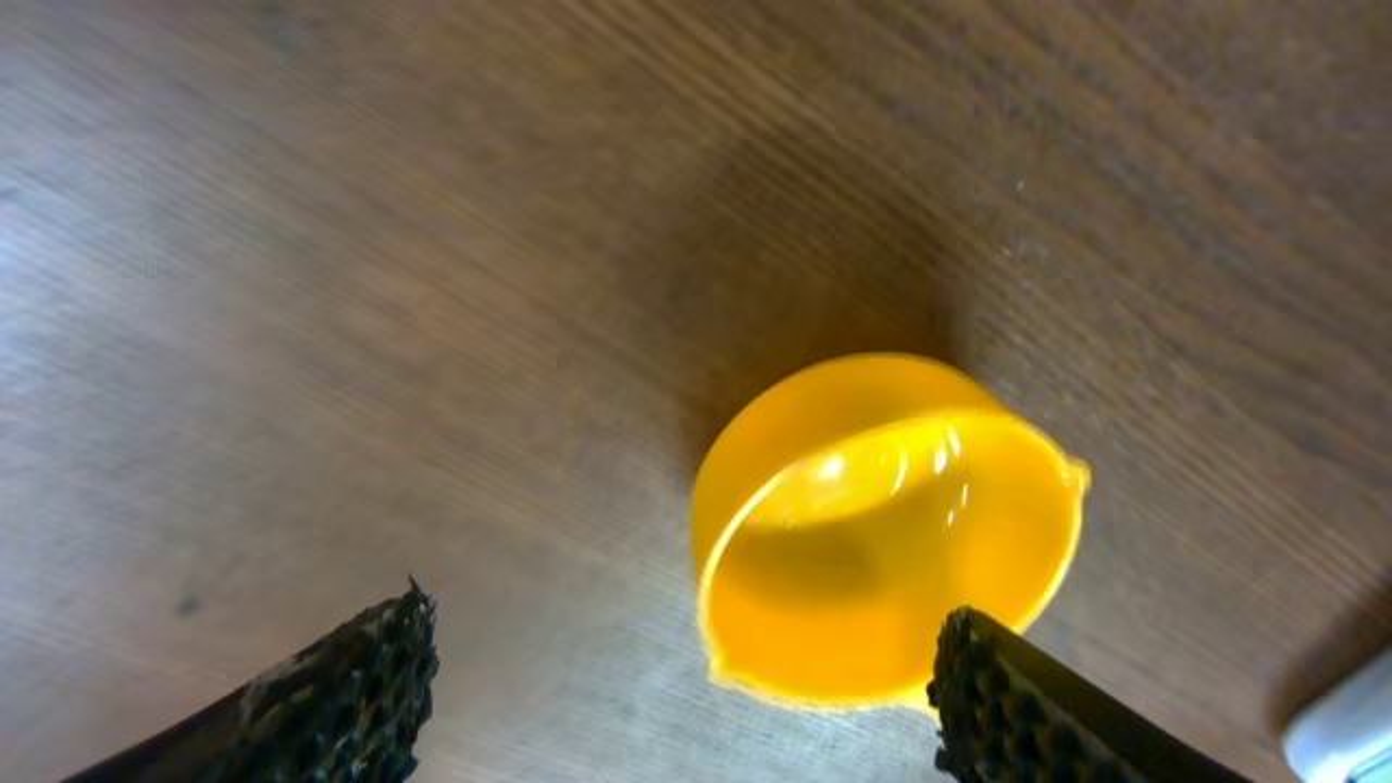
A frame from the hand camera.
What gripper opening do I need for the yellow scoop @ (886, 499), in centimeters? 6.5 cm
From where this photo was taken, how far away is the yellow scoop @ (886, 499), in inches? About 5.6 in.
